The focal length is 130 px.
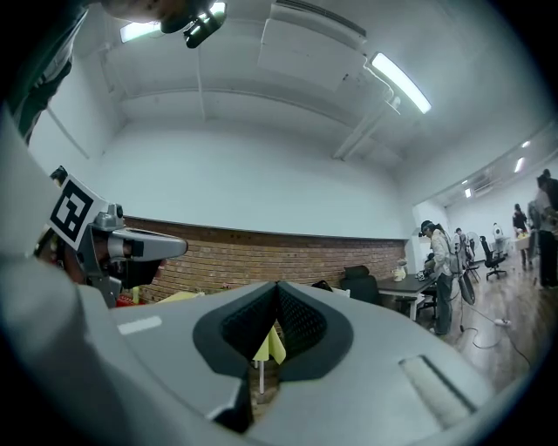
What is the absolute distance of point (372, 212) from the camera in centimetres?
188.6

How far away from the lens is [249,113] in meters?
1.616

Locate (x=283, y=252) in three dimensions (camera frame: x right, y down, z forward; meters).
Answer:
(0.045, 0.384, 1.461)

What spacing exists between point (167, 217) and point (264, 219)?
3.343ft

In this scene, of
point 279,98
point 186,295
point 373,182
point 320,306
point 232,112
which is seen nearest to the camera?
point 320,306

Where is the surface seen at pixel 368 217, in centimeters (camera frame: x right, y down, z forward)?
(137.2, -1.5, 182.1)

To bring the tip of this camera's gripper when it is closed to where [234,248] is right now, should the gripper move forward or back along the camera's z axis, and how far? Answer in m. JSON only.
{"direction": "forward", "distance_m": 1.230}

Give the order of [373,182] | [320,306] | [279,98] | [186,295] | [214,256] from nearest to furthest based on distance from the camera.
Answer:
[320,306], [186,295], [214,256], [279,98], [373,182]

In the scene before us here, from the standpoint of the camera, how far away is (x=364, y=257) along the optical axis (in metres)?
1.731

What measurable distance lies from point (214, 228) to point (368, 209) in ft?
7.219

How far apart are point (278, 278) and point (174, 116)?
285.5 centimetres

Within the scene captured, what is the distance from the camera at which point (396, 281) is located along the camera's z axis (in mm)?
1355

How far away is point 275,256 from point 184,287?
40.12 inches

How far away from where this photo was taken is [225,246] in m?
1.317

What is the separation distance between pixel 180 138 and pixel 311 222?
2102 mm

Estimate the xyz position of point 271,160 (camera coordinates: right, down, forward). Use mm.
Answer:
(-108, -754, 1638)

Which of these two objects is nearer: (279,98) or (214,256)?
(214,256)

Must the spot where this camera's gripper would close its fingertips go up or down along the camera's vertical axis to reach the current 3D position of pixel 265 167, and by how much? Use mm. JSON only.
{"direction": "up", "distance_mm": 687}

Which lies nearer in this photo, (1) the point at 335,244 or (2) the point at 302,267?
(2) the point at 302,267

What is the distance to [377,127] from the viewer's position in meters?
1.370

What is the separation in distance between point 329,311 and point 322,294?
0.79 inches

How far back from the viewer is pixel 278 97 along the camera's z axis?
1.393 m

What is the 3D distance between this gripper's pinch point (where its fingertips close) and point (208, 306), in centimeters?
5.6

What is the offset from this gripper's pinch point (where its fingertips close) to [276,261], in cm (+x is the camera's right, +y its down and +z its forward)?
(-2.6, 42.6, 130.1)

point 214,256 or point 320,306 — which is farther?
point 214,256

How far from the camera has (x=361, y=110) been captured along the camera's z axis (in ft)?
5.075

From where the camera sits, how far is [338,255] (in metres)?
1.627
